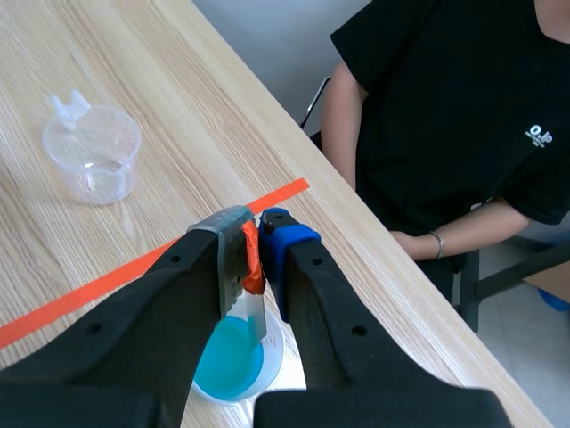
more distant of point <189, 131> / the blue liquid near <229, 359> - Point <189, 131>
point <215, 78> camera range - 0.58 m
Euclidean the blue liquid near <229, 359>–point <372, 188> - 0.47 m
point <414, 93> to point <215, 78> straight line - 0.35 m
